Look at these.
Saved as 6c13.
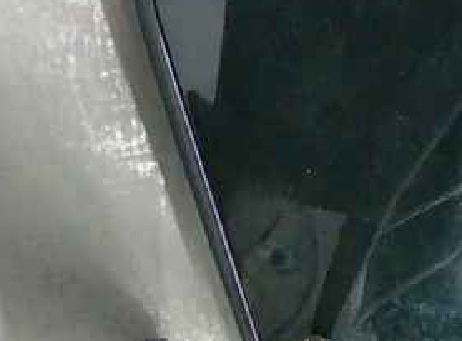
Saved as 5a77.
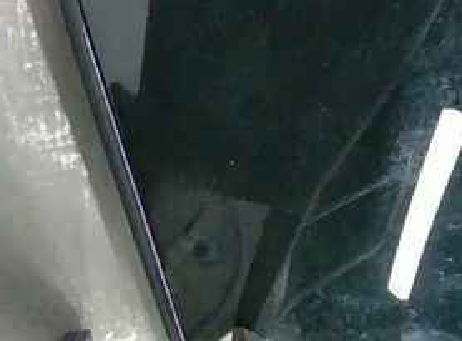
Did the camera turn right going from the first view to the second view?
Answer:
Yes.
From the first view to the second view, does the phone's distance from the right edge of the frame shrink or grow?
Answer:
Grow.
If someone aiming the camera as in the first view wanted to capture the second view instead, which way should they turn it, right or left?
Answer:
Right.
